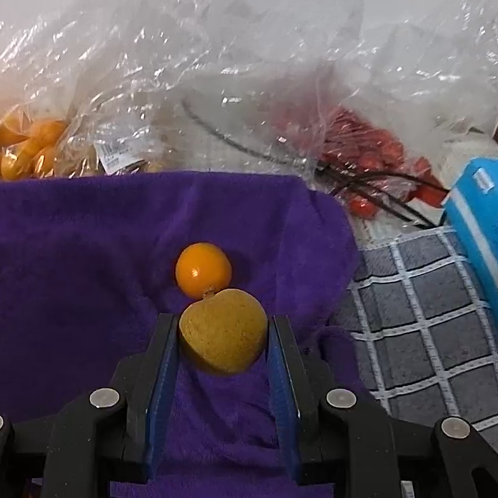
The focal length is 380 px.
The yellow fruit at [223, 328] has a width of 2.6cm.
Between the yellow fruit at [223, 328] and the purple cloth, the one more in the foreground is the yellow fruit.
